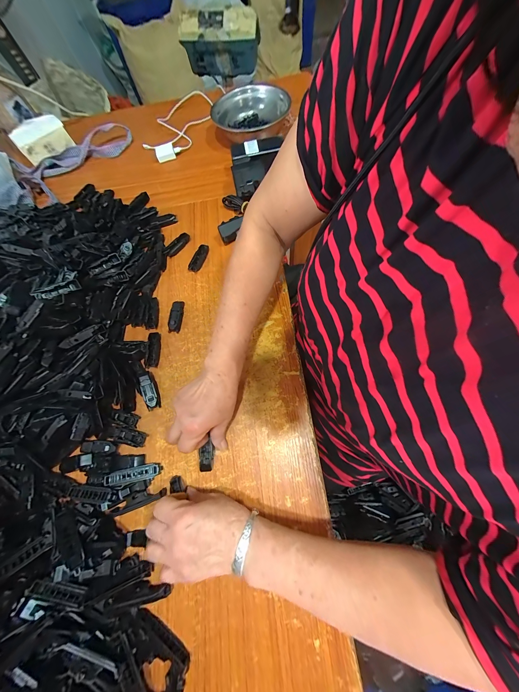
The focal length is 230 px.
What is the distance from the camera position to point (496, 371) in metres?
0.136

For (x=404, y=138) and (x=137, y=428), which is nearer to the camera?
(x=404, y=138)

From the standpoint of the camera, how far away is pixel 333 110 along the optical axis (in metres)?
0.168

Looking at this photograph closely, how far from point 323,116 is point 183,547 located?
16.72 inches

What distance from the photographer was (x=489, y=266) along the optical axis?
13.2 centimetres

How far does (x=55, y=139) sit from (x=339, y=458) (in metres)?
1.062

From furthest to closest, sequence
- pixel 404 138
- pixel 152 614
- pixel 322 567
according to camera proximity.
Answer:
pixel 152 614, pixel 322 567, pixel 404 138

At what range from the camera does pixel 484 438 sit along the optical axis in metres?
0.146

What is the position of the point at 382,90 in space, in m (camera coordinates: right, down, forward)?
(0.078, -0.161, 0.143)

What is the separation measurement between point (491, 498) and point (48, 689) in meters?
0.481

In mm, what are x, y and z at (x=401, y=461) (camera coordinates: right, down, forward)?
(130, 106, 207)

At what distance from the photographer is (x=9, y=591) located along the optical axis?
10.77 inches

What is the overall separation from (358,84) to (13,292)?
0.540 m

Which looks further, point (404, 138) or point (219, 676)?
point (219, 676)

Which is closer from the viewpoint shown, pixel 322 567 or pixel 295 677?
pixel 322 567

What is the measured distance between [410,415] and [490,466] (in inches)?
2.07

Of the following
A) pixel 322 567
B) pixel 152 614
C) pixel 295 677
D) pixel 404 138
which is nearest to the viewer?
pixel 404 138

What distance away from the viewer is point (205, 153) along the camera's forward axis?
0.616 meters

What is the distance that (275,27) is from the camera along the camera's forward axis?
146.5 cm

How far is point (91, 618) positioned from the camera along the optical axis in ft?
0.909

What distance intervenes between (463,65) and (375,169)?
0.054 metres

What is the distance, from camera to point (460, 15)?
11.0 cm

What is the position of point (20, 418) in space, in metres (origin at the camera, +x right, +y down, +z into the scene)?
(-0.373, 0.113, 0.352)
